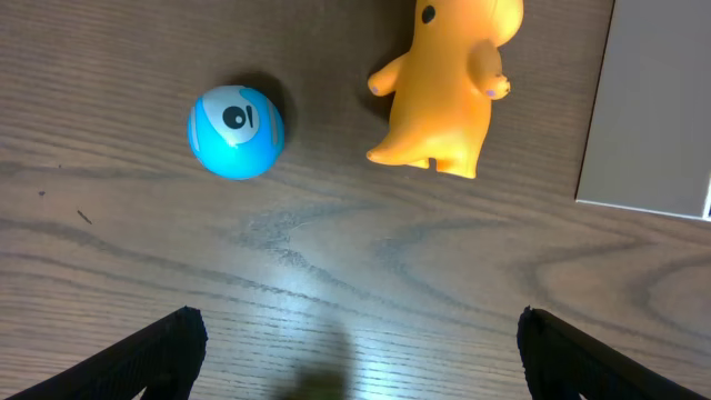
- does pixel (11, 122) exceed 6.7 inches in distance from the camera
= yes
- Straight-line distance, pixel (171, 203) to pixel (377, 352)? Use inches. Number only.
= 7.6
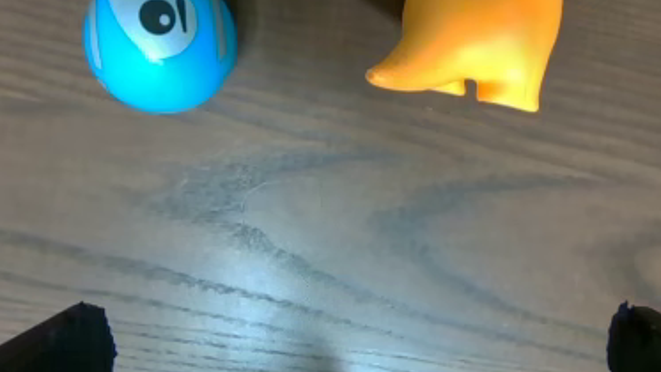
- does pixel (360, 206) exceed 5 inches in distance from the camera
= yes
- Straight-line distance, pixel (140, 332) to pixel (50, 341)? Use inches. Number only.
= 8.4
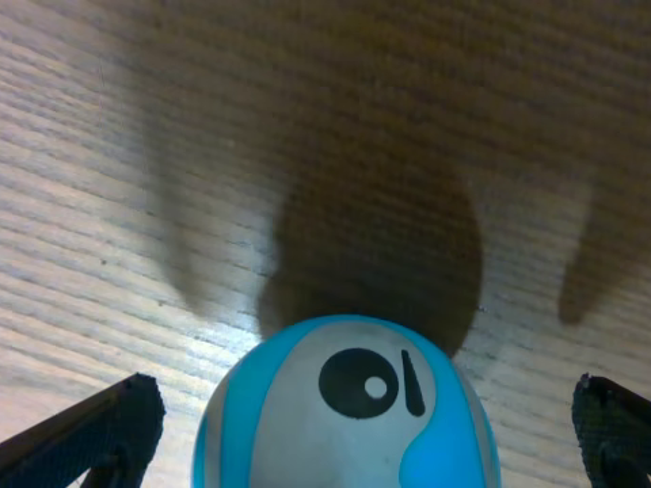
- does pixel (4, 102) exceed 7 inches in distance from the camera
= no
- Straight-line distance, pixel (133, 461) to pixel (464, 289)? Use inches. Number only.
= 3.1
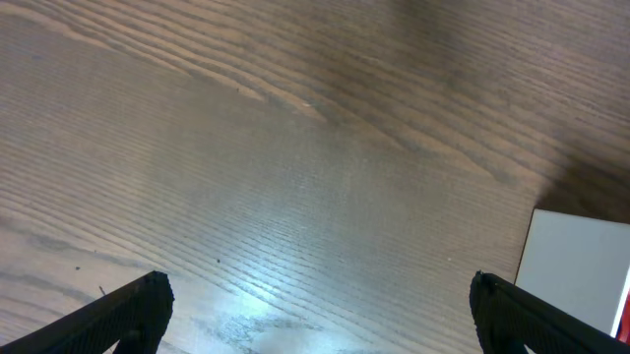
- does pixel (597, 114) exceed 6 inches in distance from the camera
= yes
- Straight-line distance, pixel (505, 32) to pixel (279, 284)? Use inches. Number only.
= 12.3
